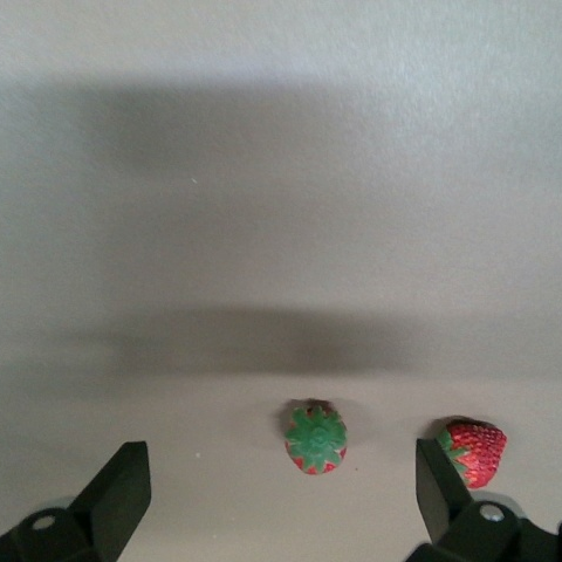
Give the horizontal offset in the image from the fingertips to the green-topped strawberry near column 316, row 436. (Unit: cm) 1.3 centimeters to the right
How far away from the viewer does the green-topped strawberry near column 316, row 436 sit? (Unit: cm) 21.5 centimeters
